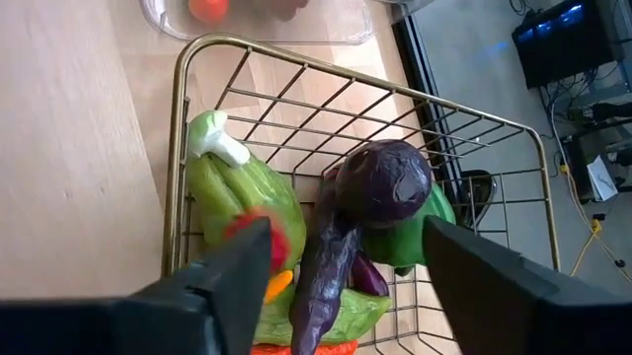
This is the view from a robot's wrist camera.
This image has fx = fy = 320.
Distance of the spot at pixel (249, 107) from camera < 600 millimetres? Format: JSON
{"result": true}

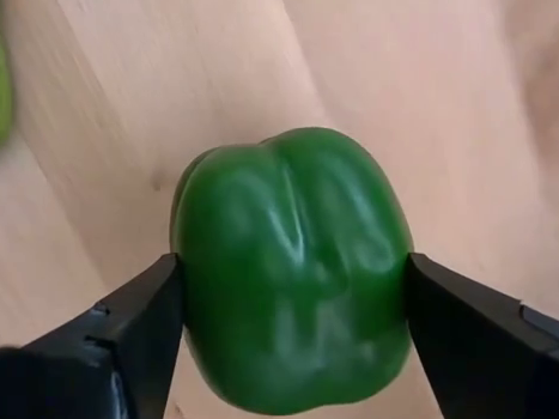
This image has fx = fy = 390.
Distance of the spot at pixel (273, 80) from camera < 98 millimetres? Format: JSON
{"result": false}

